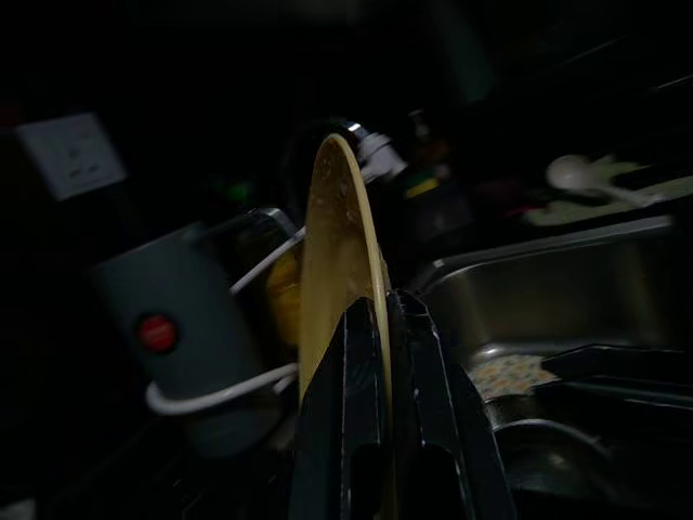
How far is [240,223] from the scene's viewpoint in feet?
1.379

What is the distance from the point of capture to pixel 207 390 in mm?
434

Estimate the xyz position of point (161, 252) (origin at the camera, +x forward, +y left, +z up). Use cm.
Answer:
(41.3, 17.7, 0.3)

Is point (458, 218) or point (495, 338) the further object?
point (458, 218)

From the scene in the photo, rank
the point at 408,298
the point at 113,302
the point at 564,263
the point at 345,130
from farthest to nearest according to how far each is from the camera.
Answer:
the point at 564,263, the point at 345,130, the point at 113,302, the point at 408,298

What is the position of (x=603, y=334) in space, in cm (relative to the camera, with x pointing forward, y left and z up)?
(70.4, -40.9, -12.6)

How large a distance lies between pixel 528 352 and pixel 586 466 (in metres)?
0.359

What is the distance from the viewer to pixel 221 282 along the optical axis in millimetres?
461

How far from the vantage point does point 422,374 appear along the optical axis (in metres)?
0.075

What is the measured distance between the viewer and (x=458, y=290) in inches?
30.42

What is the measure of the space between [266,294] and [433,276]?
341mm

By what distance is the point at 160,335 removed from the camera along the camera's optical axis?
0.415 metres

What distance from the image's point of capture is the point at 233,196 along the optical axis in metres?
0.545

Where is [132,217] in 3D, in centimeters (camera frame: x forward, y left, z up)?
(51.1, 25.3, 4.5)

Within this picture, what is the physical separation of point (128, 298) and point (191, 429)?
0.150 m

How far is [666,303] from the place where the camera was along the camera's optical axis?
639 mm

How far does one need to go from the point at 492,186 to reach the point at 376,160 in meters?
0.482

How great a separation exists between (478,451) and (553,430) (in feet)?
1.454

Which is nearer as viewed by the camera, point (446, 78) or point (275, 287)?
point (275, 287)

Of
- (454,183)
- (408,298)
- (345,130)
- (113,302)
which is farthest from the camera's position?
(454,183)

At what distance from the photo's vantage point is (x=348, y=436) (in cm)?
6.7

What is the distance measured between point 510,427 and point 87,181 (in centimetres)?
52.5

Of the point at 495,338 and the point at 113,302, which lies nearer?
the point at 113,302
